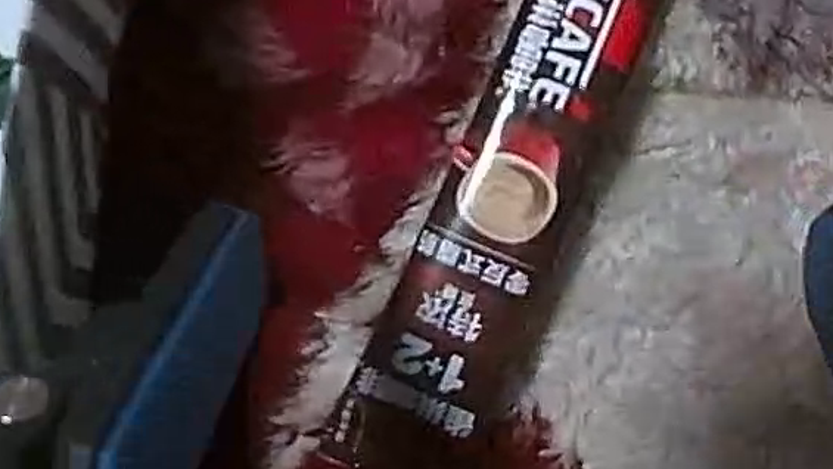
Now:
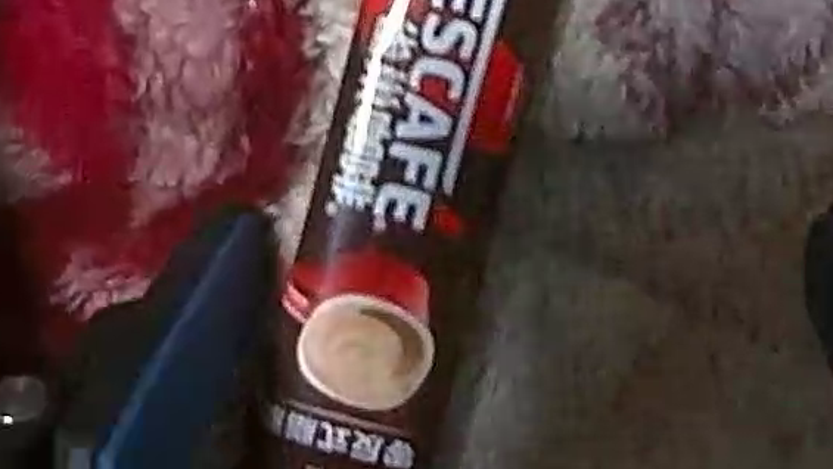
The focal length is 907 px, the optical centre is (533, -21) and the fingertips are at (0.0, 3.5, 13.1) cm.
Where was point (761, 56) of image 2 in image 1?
[819, 38]
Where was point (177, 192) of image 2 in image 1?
[383, 91]
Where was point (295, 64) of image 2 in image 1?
[486, 3]
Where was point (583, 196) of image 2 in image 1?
[677, 121]
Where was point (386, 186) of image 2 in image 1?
[540, 79]
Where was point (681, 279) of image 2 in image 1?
[746, 200]
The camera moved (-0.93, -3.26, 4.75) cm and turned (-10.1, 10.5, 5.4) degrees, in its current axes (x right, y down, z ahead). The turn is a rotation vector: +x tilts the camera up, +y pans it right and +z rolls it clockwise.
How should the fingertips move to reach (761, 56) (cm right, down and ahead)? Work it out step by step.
Match in image 1: (819, 38)
Lens distortion: small
Without the rotation = (819, 38) rotated by (10.1, -10.5, -5.4) degrees = (642, -140)
Parallax in y = -140 − 56 = -196 px
Pixels from centre = -140 − (-21) = -119 px
Depth = (focal length × move down − pixels from centre × move ahead) / parallax = (907 × (-3.26) − (-119) × 4.75) / (-196) = (-2956.82 − (-565.25)) / (-196) = -2391.57 / (-196) = 12.2 cm
Right of the camera = (x − centre x) × depth / focal length = (761 − 533) × 12.2 / 907 = 3.1 cm
Down from the camera = (y − centre y) × depth / focal length = (56 − (-21)) × 12.2 / 907 = 1.0 cm
Offset = (right, down, depth) − fingertips = (3.1, 1.0, 12.2) − (0.0, 3.5, 13.1) = (3.1, -2.5, -0.9) cm
Between the fingers? no
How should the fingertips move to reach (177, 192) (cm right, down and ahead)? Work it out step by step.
Match in image 1: (383, 91)
Lens distortion: significant, but it mostly cancels in the depth
Without the rotation = (383, 91) rotated by (10.1, -10.5, -5.4) degrees = (211, -46)
Parallax in y = -46 − 192 = -238 px
Pixels from centre = -46 − (-21) = -25 px
Depth = (focal length × move down − pixels from centre × move ahead) / parallax = (907 × (-3.26) − (-25) × 4.75) / (-238) = (-2956.82 − (-118.75)) / (-238) = -2838.07 / (-238) = 11.9 cm
Right of the camera ≈ -5.0 cm
Down from the camera ≈ 3.0 cm
Offset = (right, down, depth) − fingertips = (-5.0, 3.0, 11.9) − (0.0, 3.5, 13.1) = (-5.0, -0.5, -1.2) cm
Between the fingers? no
